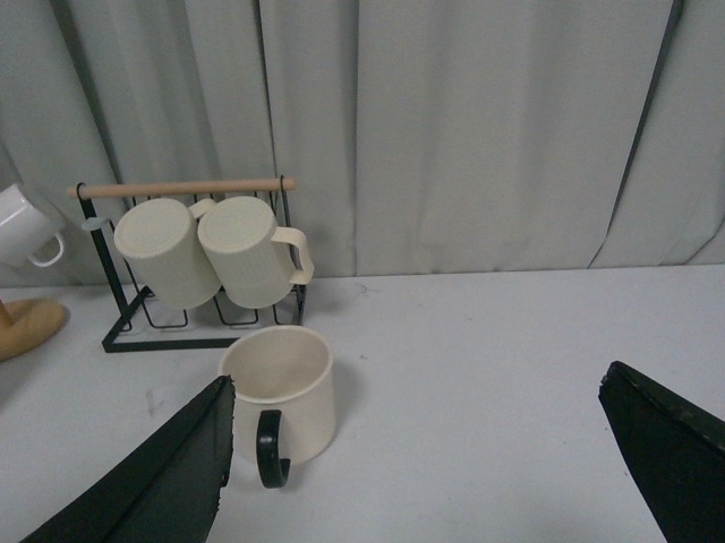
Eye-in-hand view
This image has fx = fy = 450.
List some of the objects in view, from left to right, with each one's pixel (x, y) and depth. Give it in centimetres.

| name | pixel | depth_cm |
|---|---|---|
| wooden mug stand | [25, 325] | 54.8 |
| white mug | [27, 222] | 48.7 |
| white mug | [158, 239] | 42.5 |
| white mug | [241, 238] | 42.5 |
| black metal dish rack | [274, 191] | 50.4 |
| white mug | [284, 415] | 34.7 |
| gray curtain | [417, 136] | 51.5 |

